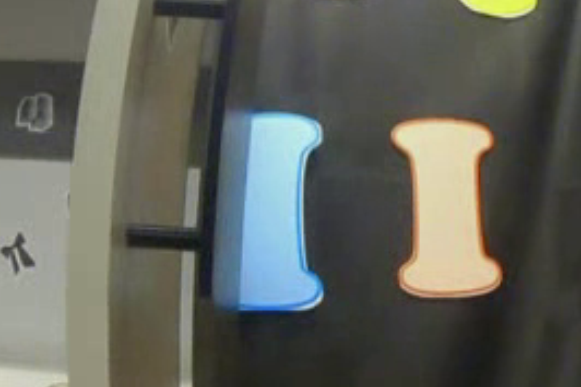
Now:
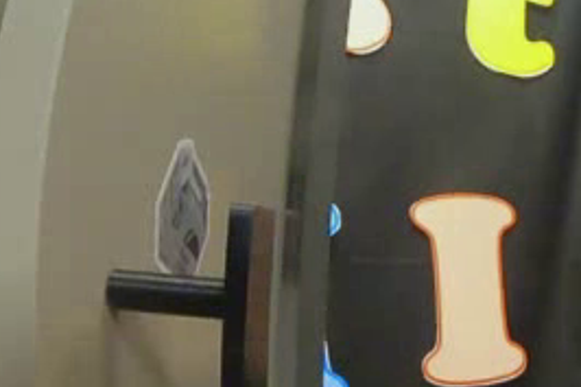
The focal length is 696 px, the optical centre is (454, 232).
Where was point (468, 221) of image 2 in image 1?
[446, 144]
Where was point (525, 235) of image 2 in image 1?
[503, 160]
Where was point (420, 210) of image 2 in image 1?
[400, 133]
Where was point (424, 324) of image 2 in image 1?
[402, 237]
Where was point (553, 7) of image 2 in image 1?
out of view
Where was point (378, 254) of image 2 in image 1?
[359, 171]
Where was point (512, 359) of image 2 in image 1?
[487, 274]
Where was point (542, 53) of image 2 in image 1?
out of view
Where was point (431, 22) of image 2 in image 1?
out of view
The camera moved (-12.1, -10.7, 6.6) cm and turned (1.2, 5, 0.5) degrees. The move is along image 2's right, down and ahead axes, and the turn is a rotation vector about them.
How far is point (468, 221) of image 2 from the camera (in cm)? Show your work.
Same point in image 1: (446, 144)
Lens distortion: too large to triangulate
Estimated depth ≈ 95.5 cm
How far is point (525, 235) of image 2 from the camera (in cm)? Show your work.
Same point in image 1: (503, 160)
Lens distortion: too large to triangulate
Estimated depth ≈ 100.8 cm
